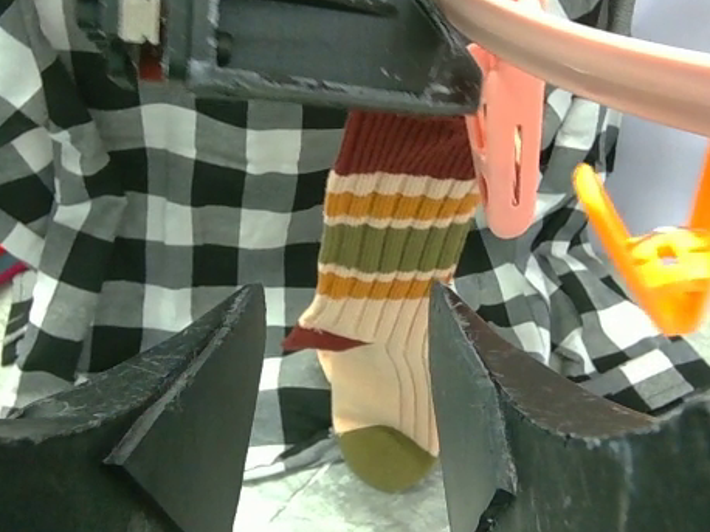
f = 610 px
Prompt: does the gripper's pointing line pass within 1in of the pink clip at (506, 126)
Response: Nope

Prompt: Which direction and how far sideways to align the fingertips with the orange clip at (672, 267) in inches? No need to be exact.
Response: 3 to the right

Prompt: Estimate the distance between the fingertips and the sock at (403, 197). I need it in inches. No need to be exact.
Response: 4

